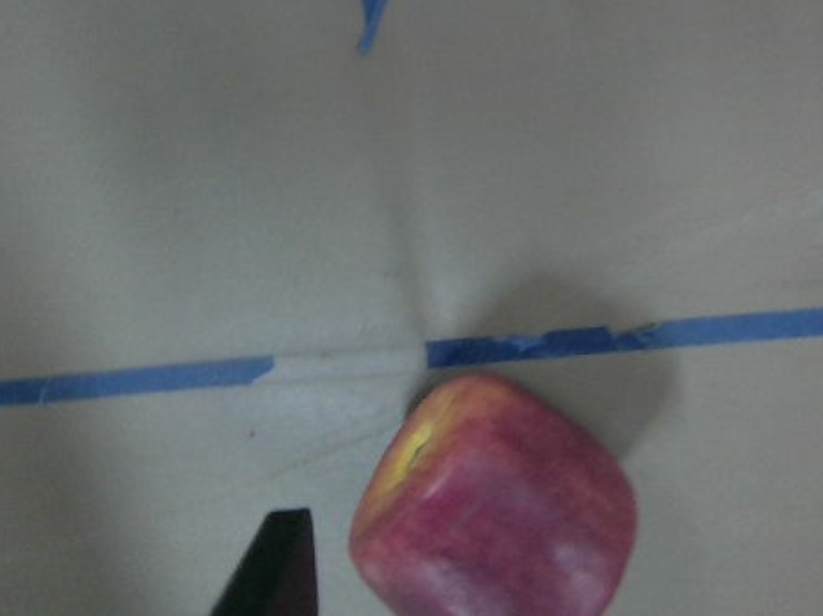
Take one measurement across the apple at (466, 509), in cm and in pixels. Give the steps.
Actual size ≈ 7.7 cm
Opposite edges: (385, 455), (607, 603)
Size in pixels = sqrt((607 - 385)^2 + (603 - 455)^2) = 267 px
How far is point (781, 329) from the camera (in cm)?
26.5
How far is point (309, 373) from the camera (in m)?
0.282
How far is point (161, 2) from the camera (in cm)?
24.5
